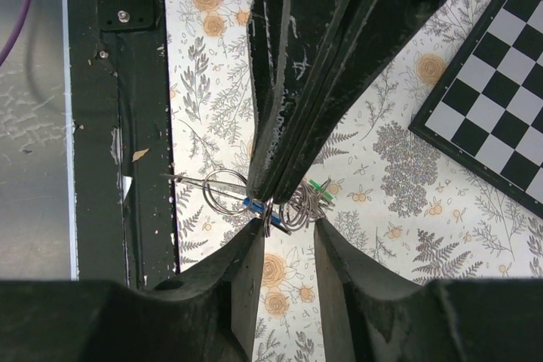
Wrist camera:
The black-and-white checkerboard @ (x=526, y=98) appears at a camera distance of 392 millimeters.
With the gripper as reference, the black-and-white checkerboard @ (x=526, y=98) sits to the right.
